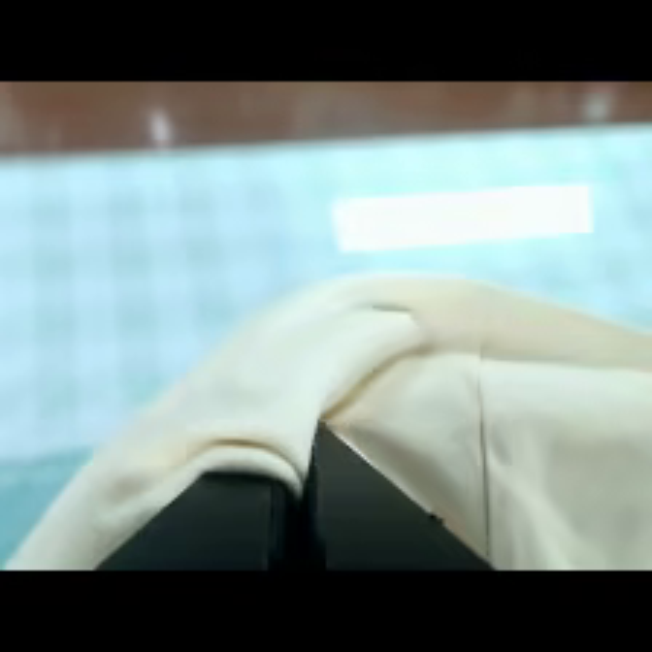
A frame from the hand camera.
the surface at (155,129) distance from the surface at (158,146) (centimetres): 2
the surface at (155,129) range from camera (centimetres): 69
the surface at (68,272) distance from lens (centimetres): 60
